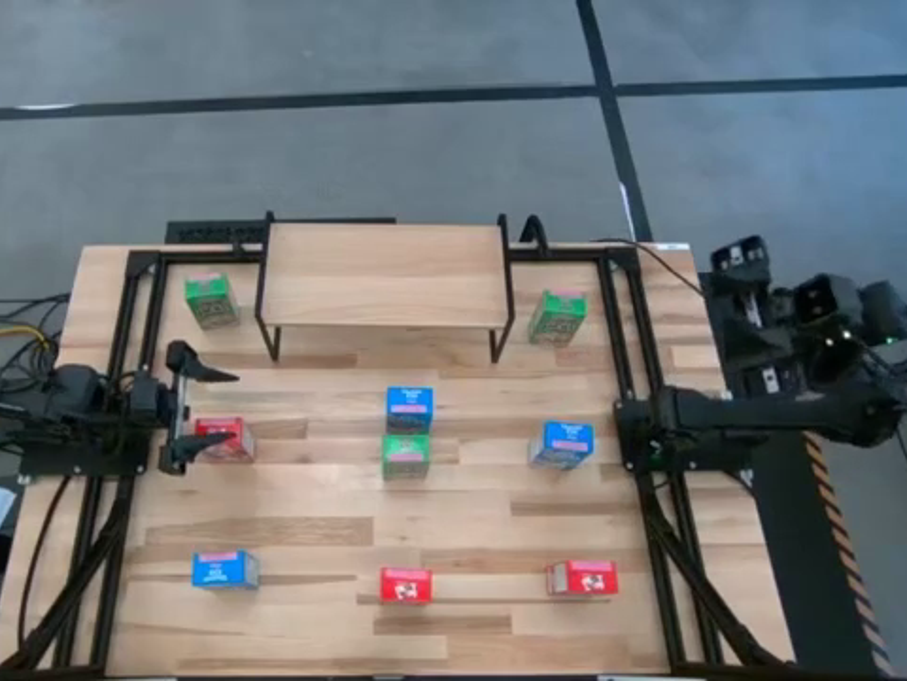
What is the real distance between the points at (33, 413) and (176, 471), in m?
0.228
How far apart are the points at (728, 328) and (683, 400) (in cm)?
36.1
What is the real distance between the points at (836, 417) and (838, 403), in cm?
2.1
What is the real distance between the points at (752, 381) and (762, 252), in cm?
13.6
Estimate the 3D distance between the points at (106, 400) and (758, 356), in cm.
77.1
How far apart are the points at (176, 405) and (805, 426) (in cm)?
91.3
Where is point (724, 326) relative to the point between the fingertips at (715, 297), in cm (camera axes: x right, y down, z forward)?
0.3, 2.8, -1.1
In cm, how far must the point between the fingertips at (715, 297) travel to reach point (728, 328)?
3.2
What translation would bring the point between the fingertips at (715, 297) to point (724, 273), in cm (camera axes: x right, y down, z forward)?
1.8, -2.6, 1.5
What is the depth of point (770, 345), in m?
0.591
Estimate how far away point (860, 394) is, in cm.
76.5
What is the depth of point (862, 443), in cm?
86.4
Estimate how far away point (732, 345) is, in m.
0.602
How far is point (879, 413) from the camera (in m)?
0.802
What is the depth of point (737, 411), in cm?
89.9
